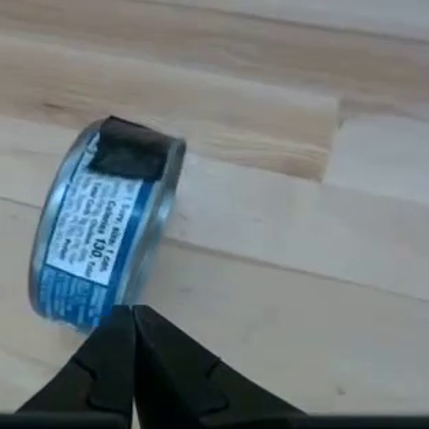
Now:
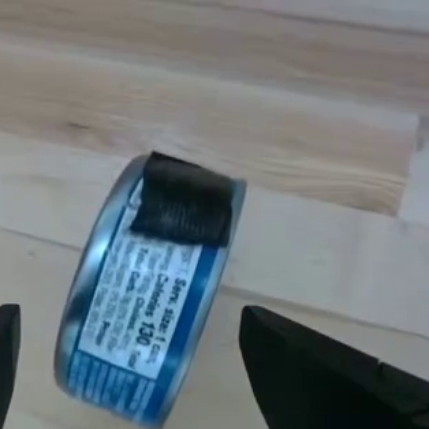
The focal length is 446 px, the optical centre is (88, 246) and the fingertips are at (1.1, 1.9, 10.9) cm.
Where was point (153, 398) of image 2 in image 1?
[106, 302]
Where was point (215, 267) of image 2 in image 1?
[152, 195]
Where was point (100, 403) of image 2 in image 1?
[65, 316]
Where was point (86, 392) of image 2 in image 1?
[54, 305]
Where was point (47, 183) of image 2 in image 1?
[26, 156]
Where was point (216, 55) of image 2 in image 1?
[171, 46]
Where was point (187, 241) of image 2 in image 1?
[131, 176]
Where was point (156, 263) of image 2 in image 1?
[107, 192]
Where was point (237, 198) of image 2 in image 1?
[174, 150]
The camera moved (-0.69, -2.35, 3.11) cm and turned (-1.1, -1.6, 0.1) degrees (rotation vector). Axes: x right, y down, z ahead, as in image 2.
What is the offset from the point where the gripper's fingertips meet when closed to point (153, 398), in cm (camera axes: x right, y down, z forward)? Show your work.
In image 1: (106, 302)
Lens distortion: small
Without the rotation = (106, 302) rotated by (1.1, 1.6, -0.1) degrees = (119, 293)
Disparity in y = 293 - 398 = -105 px
Pixels from centre = 293 - 246 = 47 px
Depth = (focal length · move down - pixels from centre · move ahead) / disparity = (446 · (-2.35) - 47 · 3.11) / (-105) = (-1048.1 - 146.17) / (-105) = -1194.27 / (-105) = 11.4 cm
Right of the camera = (x - centre x) · depth / focal length = (153 - 88) · 11.4 / 446 = 1.7 cm
Down from the camera = (y - centre y) · depth / focal length = (398 - 246) · 11.4 / 446 = 3.9 cm
Offset = (right, down, depth) - fingertips = (1.7, 3.9, 11.4) - (1.1, 1.9, 10.9) = (0.6, 2.0, 0.5) cm
Between the fingers? no
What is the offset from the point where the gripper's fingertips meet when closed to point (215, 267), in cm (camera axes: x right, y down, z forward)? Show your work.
In image 1: (152, 195)
Lens distortion: small
Without the rotation = (152, 195) rotated by (1.1, 1.6, -0.1) degrees = (165, 186)
Disparity in y = 186 - 267 = -81 px
Pixels from centre = 186 - 246 = -60 px
Depth = (focal length · move down - pixels from centre · move ahead) / disparity = (446 · (-2.35) - (-60) · 3.11) / (-81) = (-1048.1 - (-186.6)) / (-81) = -861.5 / (-81) = 10.6 cm
Right of the camera = (x - centre x) · depth / focal length = (215 - 88) · 10.6 / 446 = 3.0 cm
Down from the camera = (y - centre y) · depth / focal length = (267 - 246) · 10.6 / 446 = 0.5 cm
Offset = (right, down, depth) - fingertips = (3.0, 0.5, 10.6) - (1.1, 1.9, 10.9) = (1.9, -1.4, -0.3) cm
Between the fingers? maybe
